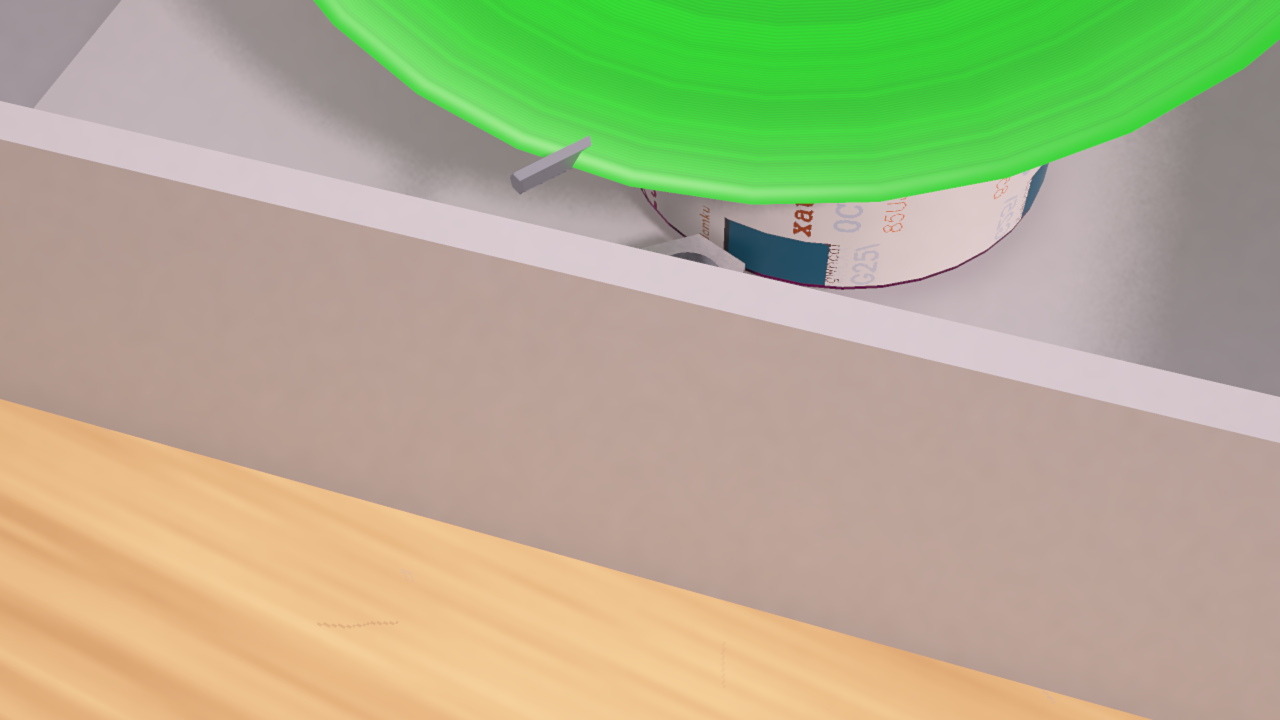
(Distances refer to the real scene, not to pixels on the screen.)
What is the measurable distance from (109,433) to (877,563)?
0.140 meters

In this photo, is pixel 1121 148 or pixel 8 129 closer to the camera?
pixel 8 129

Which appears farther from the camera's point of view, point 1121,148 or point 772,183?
point 1121,148

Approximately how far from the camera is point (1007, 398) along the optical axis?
0.178m

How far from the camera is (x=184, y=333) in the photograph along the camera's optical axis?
0.229 meters

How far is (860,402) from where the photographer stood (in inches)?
7.42

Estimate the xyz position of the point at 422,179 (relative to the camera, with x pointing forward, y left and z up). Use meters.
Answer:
(0.297, 0.044, 0.036)

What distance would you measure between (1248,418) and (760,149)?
0.096 m

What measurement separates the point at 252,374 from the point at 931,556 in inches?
4.27

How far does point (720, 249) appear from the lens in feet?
0.888

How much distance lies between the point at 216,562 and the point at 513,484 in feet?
0.181

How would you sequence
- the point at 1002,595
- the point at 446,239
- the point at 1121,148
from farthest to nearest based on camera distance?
1. the point at 1121,148
2. the point at 1002,595
3. the point at 446,239

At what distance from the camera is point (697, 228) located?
275 millimetres

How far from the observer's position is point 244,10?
0.329 meters

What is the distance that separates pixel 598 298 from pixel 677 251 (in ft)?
0.274

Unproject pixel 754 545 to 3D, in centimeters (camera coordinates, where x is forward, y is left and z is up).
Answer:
(22.5, -1.7, -2.8)

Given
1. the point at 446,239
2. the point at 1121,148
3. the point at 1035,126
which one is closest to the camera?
the point at 446,239

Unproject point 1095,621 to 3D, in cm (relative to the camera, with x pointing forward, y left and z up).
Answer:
(21.1, -6.5, -3.8)

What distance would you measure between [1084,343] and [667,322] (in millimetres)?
112

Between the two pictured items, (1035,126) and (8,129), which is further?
(1035,126)

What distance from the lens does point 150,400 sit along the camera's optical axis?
0.823ft

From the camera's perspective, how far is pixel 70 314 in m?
0.236

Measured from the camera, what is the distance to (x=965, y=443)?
18.8cm
